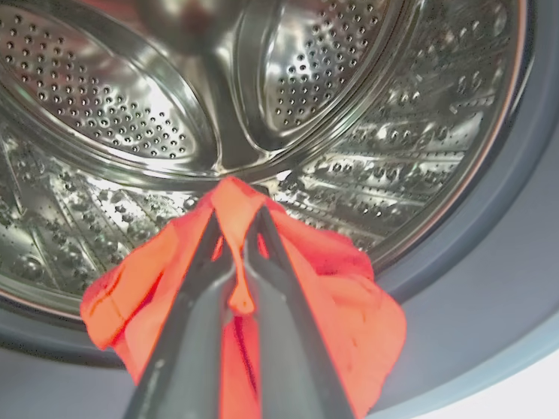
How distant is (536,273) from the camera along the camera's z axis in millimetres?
185

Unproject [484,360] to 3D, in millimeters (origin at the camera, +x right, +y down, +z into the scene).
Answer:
(107, 79, 204)

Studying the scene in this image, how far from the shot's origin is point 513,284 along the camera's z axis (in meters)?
0.197

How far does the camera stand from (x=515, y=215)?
20.2 centimetres

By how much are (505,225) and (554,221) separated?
3.2cm

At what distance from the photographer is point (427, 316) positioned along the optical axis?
0.241 metres

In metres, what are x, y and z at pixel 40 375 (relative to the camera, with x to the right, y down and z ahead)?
(-0.140, 0.098, 0.208)

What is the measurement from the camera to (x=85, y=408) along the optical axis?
8.33 inches

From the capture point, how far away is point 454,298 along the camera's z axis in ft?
0.753

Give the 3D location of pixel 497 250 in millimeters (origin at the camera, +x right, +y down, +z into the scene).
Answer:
(118, 22, 211)

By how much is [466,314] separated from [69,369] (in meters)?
0.239

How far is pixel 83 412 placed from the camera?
0.687 ft

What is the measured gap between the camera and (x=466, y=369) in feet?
0.691

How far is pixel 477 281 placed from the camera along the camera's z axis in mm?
220
